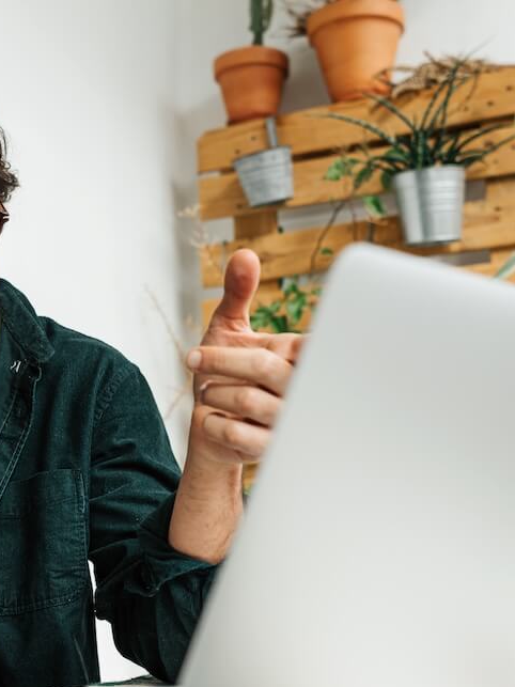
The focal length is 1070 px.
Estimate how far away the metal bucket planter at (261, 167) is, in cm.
275.4
